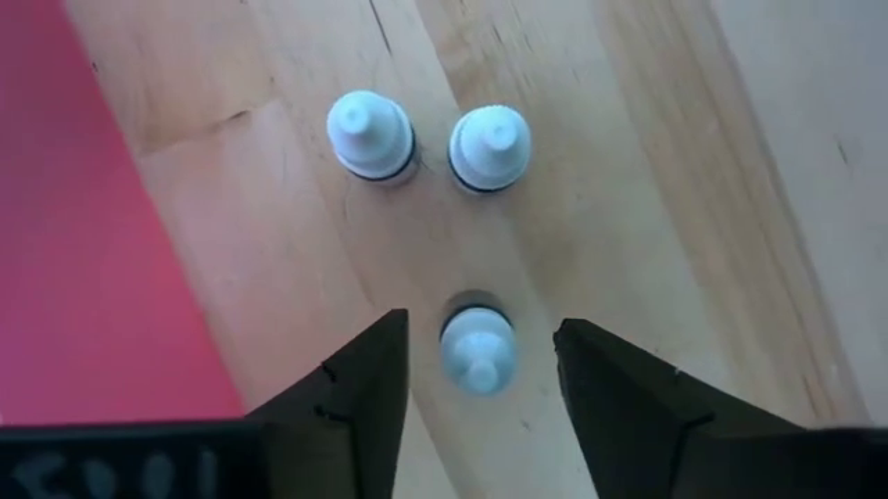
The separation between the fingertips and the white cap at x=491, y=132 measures 5cm.
